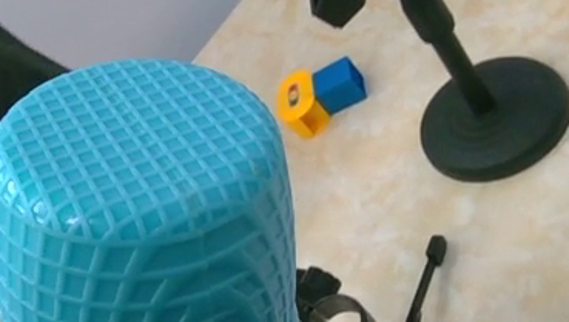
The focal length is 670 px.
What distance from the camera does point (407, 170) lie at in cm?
57.5

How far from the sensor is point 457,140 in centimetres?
54.3

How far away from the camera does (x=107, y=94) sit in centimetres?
7.8

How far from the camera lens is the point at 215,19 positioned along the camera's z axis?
0.93 m

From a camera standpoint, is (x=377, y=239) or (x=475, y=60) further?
(x=475, y=60)

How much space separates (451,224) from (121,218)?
18.95 inches

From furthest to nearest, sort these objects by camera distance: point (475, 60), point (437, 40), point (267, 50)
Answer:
point (267, 50), point (475, 60), point (437, 40)

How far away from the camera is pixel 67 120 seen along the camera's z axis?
0.07 m

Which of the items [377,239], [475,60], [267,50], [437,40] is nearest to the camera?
[437,40]

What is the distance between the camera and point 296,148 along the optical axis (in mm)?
665

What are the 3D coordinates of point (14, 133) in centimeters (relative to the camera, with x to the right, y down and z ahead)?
(-3.0, -0.3, 7.1)

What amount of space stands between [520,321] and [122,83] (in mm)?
427

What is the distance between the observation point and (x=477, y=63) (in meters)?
0.58

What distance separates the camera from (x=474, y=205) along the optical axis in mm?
523

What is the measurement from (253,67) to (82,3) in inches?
9.00

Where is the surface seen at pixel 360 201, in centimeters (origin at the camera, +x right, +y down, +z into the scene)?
(6.2, 3.5, 58.5)

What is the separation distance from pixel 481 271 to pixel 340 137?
20.0 cm

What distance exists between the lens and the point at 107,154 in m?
0.07

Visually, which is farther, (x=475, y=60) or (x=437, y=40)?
(x=475, y=60)

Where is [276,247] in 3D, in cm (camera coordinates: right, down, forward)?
(-0.1, 1.0, 7.9)

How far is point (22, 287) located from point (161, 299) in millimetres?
16

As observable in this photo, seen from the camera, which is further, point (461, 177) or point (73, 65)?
point (73, 65)
